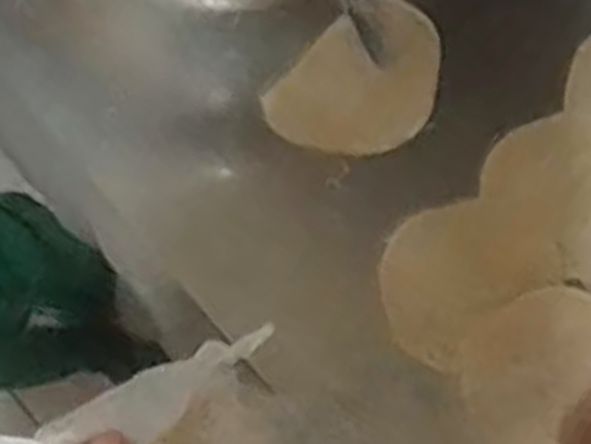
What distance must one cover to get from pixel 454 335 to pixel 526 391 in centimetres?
4.2

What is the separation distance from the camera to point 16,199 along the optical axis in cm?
129.8

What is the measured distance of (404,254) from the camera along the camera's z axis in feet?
1.695

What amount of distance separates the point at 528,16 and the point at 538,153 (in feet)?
0.240

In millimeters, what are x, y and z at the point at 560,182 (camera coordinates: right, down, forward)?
(129, -19, 524)

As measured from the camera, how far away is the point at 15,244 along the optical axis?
129.7cm

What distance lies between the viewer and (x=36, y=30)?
21.05 inches

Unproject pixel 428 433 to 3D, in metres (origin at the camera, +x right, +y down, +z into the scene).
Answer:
(0.061, 0.097, 0.495)

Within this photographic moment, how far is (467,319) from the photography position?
1.655ft

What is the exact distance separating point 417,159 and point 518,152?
0.164 feet

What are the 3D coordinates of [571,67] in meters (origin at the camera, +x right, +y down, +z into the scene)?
(0.138, -0.077, 0.541)

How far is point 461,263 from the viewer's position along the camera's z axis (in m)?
0.514

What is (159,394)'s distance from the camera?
0.394 meters

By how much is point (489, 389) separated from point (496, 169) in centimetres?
10.8

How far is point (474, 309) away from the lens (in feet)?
1.659

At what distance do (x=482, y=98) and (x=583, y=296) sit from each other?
11.0 cm

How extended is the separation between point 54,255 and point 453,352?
0.857m

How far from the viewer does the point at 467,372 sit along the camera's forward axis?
0.499 meters
